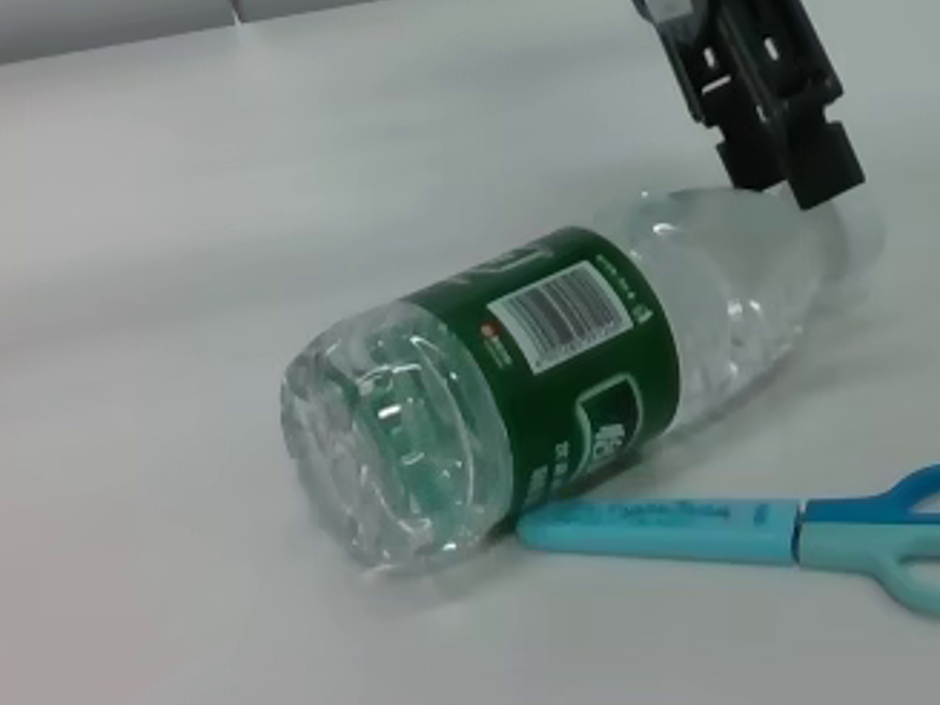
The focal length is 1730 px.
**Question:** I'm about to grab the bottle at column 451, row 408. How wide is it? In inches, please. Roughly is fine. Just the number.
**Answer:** 2

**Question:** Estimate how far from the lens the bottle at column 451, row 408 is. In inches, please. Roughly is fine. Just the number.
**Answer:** 15

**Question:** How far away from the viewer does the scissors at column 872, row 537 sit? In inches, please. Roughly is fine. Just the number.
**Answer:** 16

